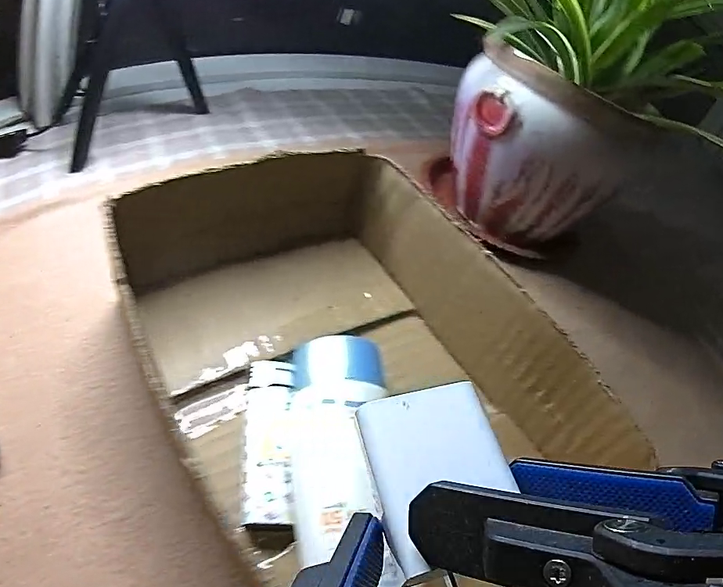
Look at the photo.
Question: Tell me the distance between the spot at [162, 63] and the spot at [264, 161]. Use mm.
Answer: About 319 millimetres apart.

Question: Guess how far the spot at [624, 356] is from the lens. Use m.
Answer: That's 0.32 metres.

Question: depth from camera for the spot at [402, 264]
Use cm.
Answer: About 30 centimetres.

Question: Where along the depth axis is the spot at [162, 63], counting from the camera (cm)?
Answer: Roughly 46 centimetres.

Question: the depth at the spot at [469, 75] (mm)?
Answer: It's about 327 millimetres away.

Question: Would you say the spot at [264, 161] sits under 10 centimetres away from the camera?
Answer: no

